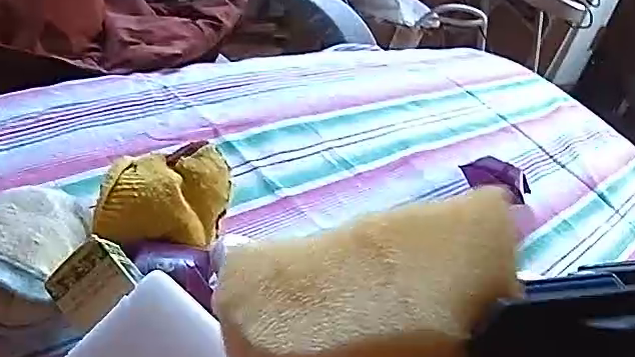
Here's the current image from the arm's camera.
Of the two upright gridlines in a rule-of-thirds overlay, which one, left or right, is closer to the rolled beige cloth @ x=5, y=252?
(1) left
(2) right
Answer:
1
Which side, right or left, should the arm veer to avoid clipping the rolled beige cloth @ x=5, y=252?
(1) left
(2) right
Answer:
2
